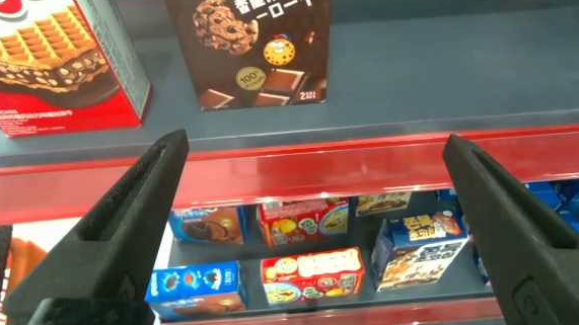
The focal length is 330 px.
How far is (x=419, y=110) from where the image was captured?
0.20 metres

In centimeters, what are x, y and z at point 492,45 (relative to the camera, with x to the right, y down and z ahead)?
(14.3, -8.3, 23.4)

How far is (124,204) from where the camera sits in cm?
8.9

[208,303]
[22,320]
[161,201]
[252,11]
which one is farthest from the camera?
[208,303]

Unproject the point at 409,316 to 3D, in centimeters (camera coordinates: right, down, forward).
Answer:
(16.3, 21.0, 45.1)

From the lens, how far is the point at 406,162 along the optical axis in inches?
7.56

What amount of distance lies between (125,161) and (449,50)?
224 millimetres

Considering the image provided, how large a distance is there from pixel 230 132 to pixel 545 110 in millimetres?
182

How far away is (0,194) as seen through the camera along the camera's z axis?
7.45 inches

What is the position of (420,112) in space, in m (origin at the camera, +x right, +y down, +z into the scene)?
(0.077, -0.029, 0.195)

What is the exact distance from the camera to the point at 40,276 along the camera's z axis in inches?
2.70

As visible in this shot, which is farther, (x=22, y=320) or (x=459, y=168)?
(x=459, y=168)

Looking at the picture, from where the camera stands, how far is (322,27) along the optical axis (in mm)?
167

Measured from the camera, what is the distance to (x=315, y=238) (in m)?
0.50

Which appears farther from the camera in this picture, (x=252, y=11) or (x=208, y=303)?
(x=208, y=303)

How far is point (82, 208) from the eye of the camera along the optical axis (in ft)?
0.63

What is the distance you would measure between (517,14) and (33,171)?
34.8 centimetres

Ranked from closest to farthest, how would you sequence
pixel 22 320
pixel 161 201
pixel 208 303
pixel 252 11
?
pixel 22 320 < pixel 161 201 < pixel 252 11 < pixel 208 303

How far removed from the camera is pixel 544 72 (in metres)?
0.21

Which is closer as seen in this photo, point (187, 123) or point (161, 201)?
point (161, 201)

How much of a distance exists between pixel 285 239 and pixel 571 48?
383mm

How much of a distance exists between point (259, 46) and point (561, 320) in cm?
15.7

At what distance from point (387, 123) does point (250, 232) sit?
1.199 ft
